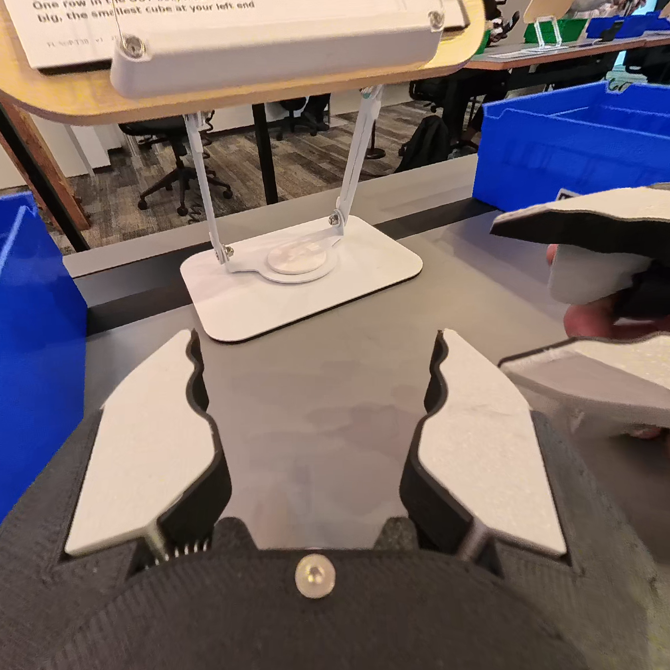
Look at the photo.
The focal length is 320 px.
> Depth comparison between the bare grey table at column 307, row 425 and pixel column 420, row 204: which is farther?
Pixel column 420, row 204
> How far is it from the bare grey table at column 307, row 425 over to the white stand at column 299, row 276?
Around 16.3 centimetres
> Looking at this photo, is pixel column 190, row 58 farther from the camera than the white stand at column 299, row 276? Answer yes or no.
No
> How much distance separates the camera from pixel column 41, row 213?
Around 237.0 centimetres
